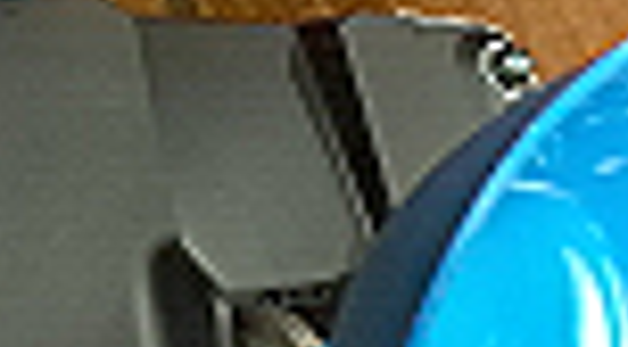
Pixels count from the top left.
Say the depth of the point at (309, 111). Measure in centimetres. Digits only. 64.9
quick check: the point at (95, 161) or the point at (466, 61) closer to cam? point at (95, 161)
For this image, is the camera closer to the point at (243, 4) or not, when compared with the point at (334, 28)? no
Find the depth of the point at (342, 169). Measure in centimetres. Digits only. 64.3
How far away from the viewer does the point at (375, 78) sit? Measure in centimetres. Digits only. 67.1
